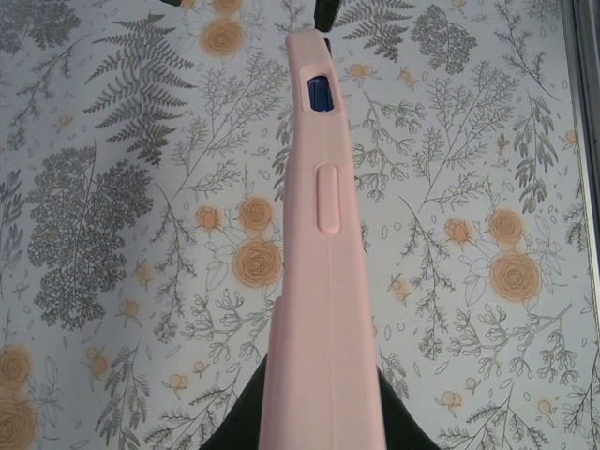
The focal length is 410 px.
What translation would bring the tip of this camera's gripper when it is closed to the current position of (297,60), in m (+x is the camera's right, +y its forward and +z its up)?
(-0.005, 0.016, 0.079)

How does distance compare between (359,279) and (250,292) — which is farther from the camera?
(250,292)

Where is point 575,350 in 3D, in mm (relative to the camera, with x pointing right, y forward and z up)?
(208, 299, -95)

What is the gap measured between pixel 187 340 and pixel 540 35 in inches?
16.13

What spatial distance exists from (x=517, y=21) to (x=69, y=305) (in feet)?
1.521

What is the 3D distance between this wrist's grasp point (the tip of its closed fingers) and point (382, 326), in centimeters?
22.6

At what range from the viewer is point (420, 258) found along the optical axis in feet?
1.052

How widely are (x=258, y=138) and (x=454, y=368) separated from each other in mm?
242

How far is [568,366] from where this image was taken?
0.297 m

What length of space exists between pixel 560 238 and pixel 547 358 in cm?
9.5

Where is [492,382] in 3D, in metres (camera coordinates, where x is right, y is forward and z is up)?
(0.143, 0.296, -0.117)

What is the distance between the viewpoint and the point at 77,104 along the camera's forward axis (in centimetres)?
36.6

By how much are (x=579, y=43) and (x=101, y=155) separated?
442mm

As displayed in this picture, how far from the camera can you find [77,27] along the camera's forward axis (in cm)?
38.6

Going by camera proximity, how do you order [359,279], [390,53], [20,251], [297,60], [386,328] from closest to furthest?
[359,279] → [297,60] → [386,328] → [20,251] → [390,53]

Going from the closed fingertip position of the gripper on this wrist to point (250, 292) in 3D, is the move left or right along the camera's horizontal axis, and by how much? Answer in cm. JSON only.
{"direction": "left", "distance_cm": 4.2}

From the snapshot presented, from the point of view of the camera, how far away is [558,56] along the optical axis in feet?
1.180

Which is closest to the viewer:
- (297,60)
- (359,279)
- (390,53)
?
(359,279)

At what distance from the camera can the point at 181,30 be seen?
0.381 meters

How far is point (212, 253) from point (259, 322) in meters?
0.067

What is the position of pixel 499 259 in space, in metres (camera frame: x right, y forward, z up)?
(0.159, 0.318, -0.027)

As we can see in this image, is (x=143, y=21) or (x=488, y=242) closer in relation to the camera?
(x=488, y=242)

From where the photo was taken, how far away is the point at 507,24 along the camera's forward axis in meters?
0.370

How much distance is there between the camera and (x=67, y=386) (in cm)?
30.7

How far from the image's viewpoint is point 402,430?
0.058 metres

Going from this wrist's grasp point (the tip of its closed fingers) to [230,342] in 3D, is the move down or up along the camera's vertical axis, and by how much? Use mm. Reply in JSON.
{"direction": "down", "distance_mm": 56}
